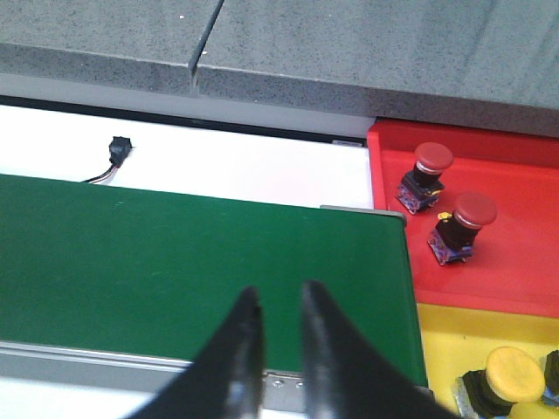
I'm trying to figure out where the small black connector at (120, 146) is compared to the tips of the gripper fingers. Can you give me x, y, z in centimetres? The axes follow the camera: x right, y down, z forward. (-19.1, -9.6, 39.0)
